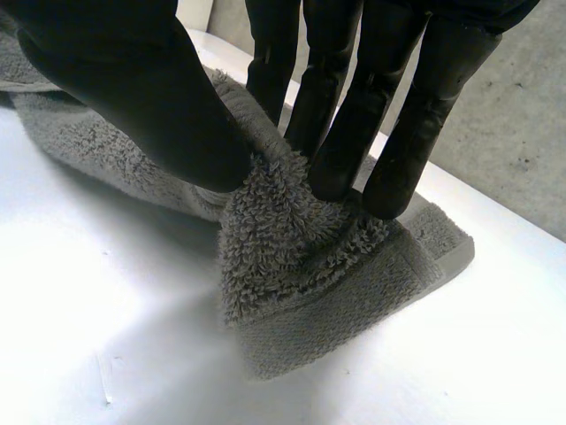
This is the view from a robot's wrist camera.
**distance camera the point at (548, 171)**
0.531 meters

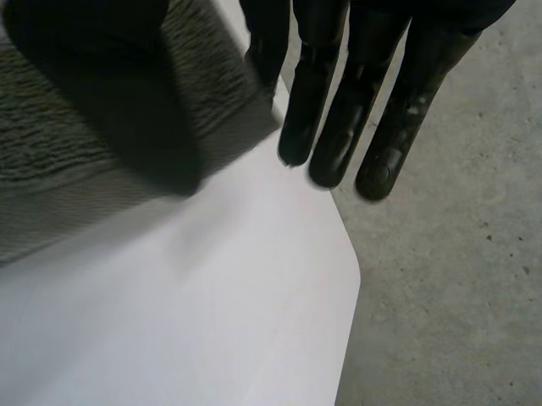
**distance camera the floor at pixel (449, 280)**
0.566 meters

